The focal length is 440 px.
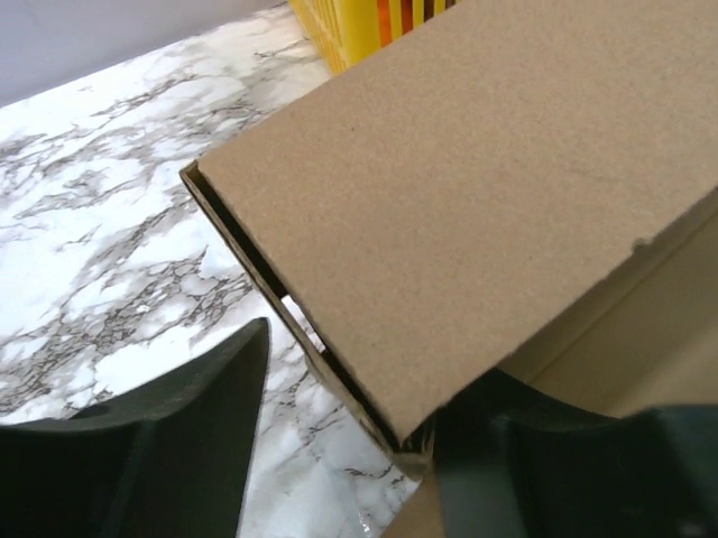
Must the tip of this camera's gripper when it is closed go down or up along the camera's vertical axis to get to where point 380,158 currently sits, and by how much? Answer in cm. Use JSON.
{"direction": "up", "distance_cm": 4.6}

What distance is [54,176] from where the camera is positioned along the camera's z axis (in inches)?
14.04

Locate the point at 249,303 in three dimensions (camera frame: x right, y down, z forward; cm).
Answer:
(-7.0, 1.8, 27.5)

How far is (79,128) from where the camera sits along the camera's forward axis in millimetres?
391

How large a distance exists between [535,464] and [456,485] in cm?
4.9

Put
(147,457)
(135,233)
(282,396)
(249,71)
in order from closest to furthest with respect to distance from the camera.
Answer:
(147,457) → (282,396) → (135,233) → (249,71)

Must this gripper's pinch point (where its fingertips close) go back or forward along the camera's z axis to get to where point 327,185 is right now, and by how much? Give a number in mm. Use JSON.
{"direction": "back", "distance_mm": 47}

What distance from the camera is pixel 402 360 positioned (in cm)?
9.0

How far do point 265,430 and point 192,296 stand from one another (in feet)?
0.338

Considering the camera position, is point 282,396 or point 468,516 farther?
point 282,396

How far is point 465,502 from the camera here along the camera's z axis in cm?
8.7

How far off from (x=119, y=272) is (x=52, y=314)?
0.048m

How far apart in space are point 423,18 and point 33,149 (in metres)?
0.346

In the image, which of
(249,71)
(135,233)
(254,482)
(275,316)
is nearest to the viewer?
(254,482)

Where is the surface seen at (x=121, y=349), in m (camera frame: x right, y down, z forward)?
(-0.146, 0.045, 0.264)

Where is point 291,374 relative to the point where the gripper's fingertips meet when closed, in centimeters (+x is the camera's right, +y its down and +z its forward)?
(-3.3, 3.8, 9.8)

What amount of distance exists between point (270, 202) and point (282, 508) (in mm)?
169

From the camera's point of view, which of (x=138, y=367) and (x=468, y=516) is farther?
(x=138, y=367)

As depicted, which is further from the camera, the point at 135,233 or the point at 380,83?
the point at 135,233

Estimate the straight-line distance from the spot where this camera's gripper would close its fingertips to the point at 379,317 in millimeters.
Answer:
57

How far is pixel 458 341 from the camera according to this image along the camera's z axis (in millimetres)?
91

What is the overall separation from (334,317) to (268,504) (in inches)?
6.33

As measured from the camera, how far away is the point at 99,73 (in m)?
0.439

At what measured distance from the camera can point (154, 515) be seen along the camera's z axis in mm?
70

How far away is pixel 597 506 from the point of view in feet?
0.146

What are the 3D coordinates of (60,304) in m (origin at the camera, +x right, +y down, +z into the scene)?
(-0.198, 0.020, 0.286)

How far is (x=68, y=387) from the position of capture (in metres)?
0.253
